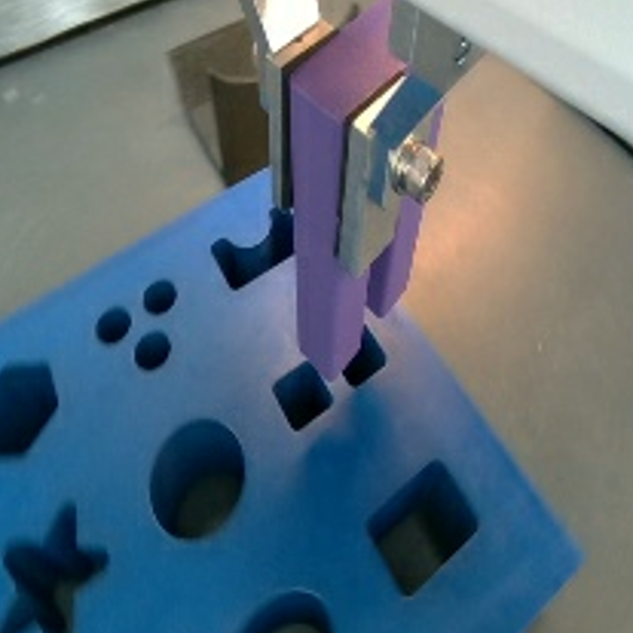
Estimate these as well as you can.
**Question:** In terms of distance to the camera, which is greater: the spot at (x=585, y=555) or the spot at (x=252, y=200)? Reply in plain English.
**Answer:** Of the two, the spot at (x=585, y=555) and the spot at (x=252, y=200), the farther is the spot at (x=252, y=200).

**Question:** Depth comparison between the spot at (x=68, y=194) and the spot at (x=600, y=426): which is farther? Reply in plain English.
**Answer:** Comparing the spot at (x=600, y=426) and the spot at (x=68, y=194), the more distant object is the spot at (x=68, y=194).

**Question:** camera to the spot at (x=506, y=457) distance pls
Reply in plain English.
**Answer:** Relative to the camera, the spot at (x=506, y=457) sits at a depth of 8.6 in.

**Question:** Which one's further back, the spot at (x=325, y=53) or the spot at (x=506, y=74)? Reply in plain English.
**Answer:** Ranking the spot at (x=325, y=53) and the spot at (x=506, y=74) by depth, the farther comes out as the spot at (x=506, y=74).

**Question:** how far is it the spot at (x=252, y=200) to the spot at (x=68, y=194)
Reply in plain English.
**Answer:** The 3D distance between the spot at (x=252, y=200) and the spot at (x=68, y=194) comes to 6.8 in.

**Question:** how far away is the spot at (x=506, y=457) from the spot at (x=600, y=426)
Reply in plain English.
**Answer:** A straight line from the spot at (x=600, y=426) to the spot at (x=506, y=457) would be 3.9 in long.

